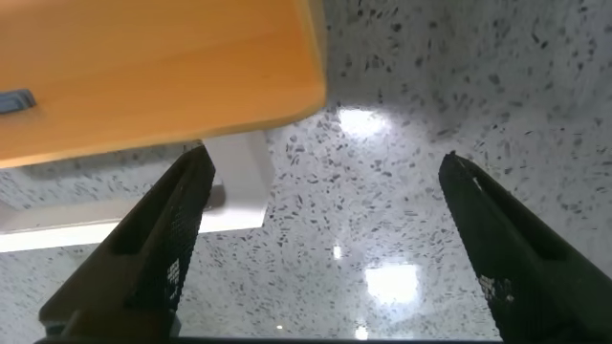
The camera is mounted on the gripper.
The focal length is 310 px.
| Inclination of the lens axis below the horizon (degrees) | 53° |
